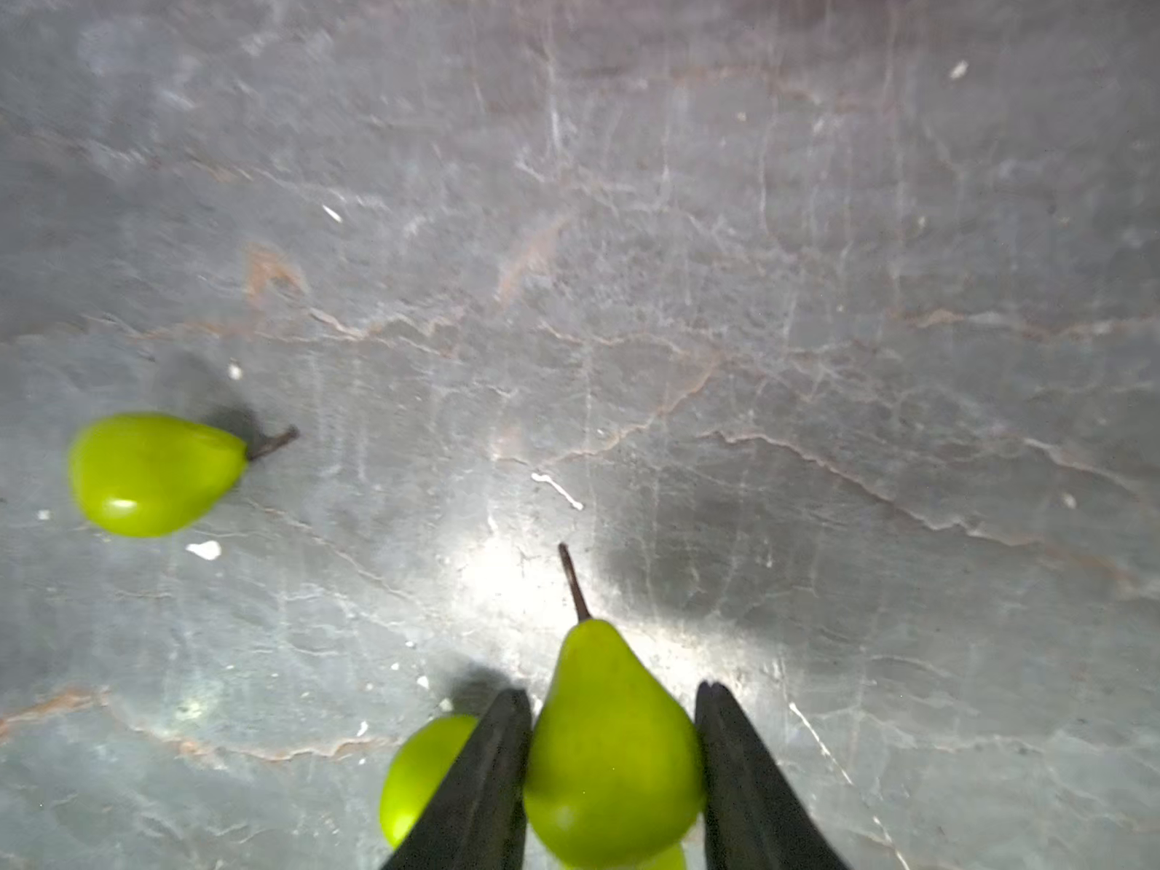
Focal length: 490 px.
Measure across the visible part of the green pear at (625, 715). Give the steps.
Physical size ≈ 2.5 cm
Endpoints: (544, 703), (693, 725)
Size in the image = √((693 − 544)² + (725 − 703)²) = 151 px
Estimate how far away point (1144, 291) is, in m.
0.100
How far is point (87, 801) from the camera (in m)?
0.176
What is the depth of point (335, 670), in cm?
14.8
